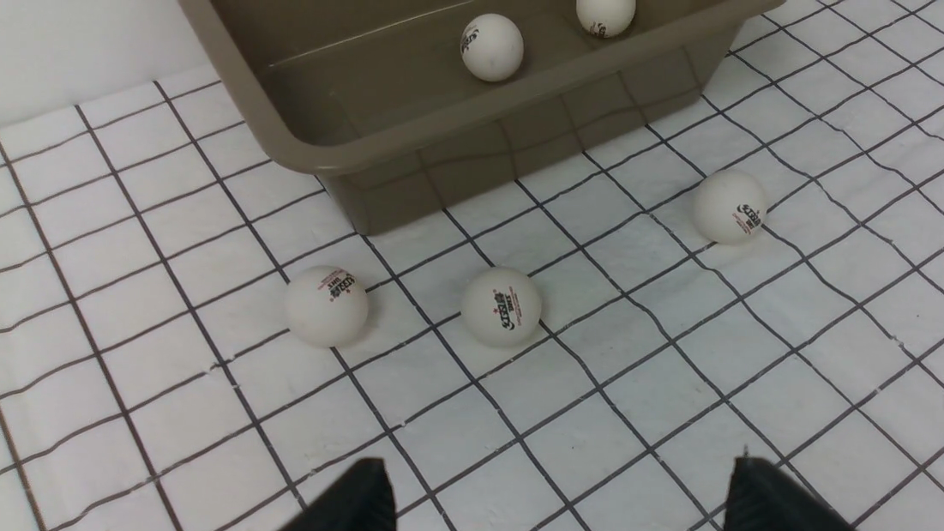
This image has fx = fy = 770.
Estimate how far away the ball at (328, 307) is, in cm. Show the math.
Actual size ≈ 3.9 cm
Edge pixels: (285, 307), (368, 307)
Apparent size = 368 - 285 = 83 px
Depth = focal length * actual size / apparent size = 770 * 3.9 / 83 = 36.2 cm
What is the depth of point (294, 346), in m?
0.39
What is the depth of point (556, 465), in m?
0.36
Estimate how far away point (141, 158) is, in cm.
46.2
